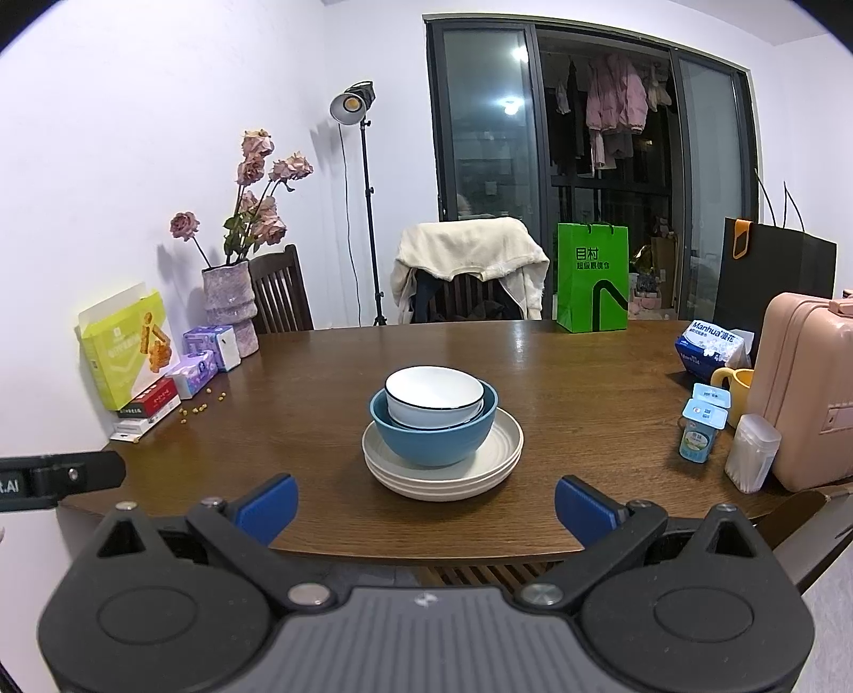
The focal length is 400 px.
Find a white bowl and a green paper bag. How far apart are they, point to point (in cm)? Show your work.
White bowl: at (427, 398), depth ≈ 44.1 cm
Green paper bag: at (590, 254), depth ≈ 88.4 cm
Difference across the image ≈ 52.4 cm
Depth difference = 88.4 - 44.1 = 44.3 cm
Straight-line distance = √(difference across the image² + depth difference²) = √(52.4² + 44.3²) = 68.6 cm
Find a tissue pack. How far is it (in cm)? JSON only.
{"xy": [706, 347], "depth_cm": 60.5}
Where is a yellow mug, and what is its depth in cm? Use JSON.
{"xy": [739, 378], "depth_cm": 52.1}
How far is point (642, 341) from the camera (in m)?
0.867
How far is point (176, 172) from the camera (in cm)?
76.2
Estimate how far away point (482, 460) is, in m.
0.477
